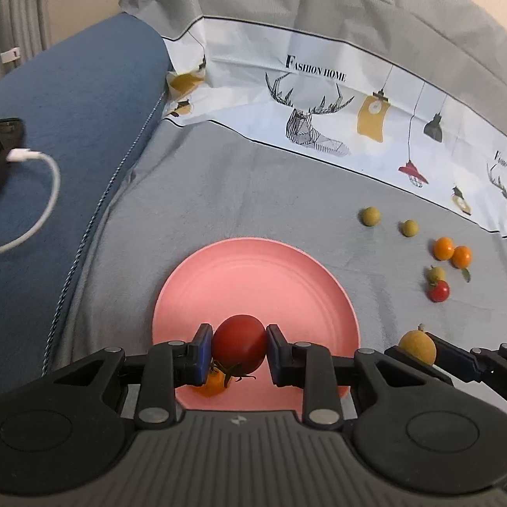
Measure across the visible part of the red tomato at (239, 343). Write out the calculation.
Real size ≈ 3.0 cm
Endpoints: (239, 314), (239, 376)
Size in the image = 376 − 314 = 62 px
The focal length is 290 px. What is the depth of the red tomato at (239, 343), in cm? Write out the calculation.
Distance = focal length × real size / size in the image = 290 × 3.0 / 62 = 14.0 cm
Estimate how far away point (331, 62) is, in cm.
44.9
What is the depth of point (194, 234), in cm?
32.1
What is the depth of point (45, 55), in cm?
23.6
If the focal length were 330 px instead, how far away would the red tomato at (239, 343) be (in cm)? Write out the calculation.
Distance = focal length × real size / size in the image = 330 × 3.0 / 62 = 16.0 cm
